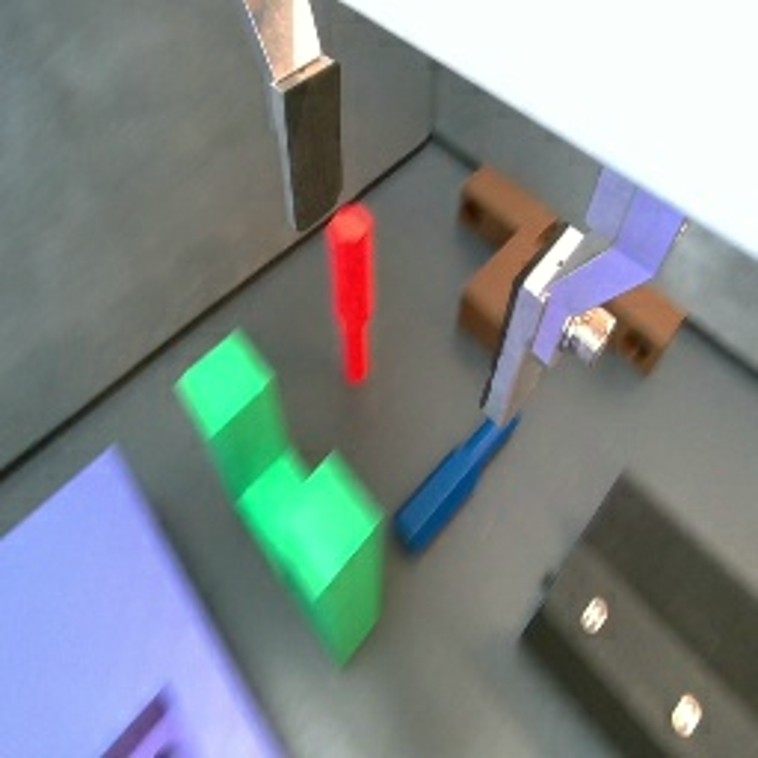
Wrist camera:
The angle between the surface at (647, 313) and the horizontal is 2 degrees.
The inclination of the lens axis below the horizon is 53 degrees.
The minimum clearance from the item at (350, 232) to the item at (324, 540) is 4.6 cm.
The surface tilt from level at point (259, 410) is 89 degrees.
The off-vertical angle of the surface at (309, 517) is 89 degrees.
